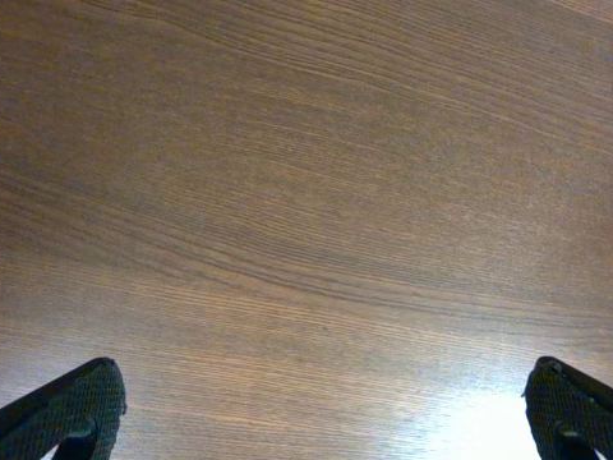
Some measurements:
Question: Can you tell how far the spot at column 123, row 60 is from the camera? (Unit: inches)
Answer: 11.5 inches

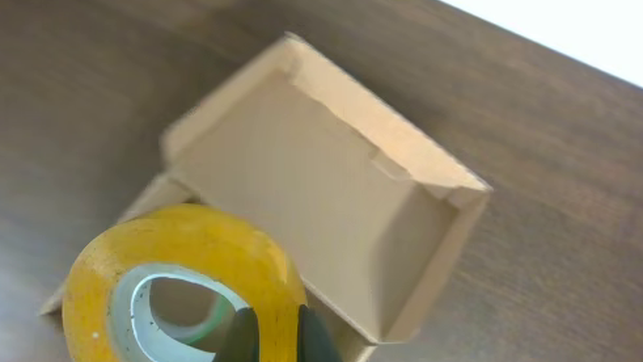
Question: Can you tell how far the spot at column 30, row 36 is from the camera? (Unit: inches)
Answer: 16.0 inches

